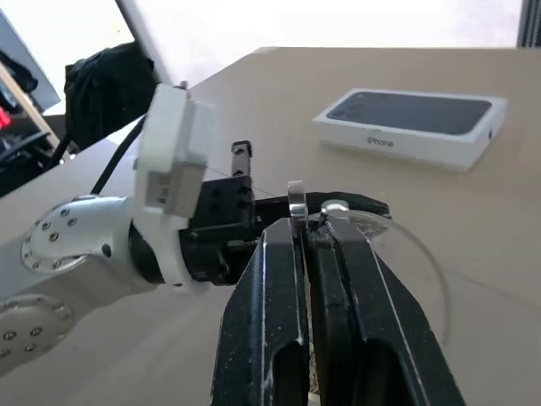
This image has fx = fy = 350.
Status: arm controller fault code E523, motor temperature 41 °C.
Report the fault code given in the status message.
E523
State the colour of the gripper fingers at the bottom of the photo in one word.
Black
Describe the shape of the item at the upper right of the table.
It is a flat rectangular box.
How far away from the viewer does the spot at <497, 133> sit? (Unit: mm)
about 337 millimetres
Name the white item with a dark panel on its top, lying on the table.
an iPhone box
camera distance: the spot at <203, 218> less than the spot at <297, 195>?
no
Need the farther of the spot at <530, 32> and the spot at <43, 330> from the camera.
the spot at <530, 32>
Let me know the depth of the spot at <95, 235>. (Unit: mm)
about 193 millimetres
